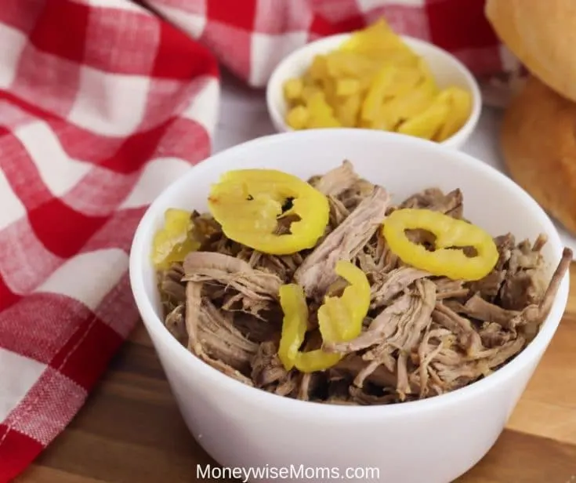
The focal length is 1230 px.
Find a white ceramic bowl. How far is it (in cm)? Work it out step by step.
Location: (422, 48)
Endpoints: (272, 74), (477, 84)
Span in the image = √((477 − 272)² + (84 − 74)²) = 205 px
Actual span ≈ 8.4 cm
Distance = focal length × actual span / span in the image = 1230 × 8.4 / 205 = 50.4 cm
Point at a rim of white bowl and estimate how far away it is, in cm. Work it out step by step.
Location: (324, 407)
Endpoints: (129, 275), (565, 306)
Span in the image = √((565 − 129)² + (306 − 275)²) = 437 px
Actual span ≈ 11.7 cm
Distance = focal length × actual span / span in the image = 1230 × 11.7 / 437 = 32.9 cm
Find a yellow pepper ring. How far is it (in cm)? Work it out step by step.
Location: (266, 207)
Endpoints: (209, 196), (327, 224)
Span in the image = √((327 − 209)² + (224 − 196)²) = 121 px
Actual span ≈ 3.5 cm
Distance = focal length × actual span / span in the image = 1230 × 3.5 / 121 = 35.6 cm
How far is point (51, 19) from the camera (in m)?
0.50
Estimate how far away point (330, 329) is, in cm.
32.7
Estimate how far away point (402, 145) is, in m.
0.40
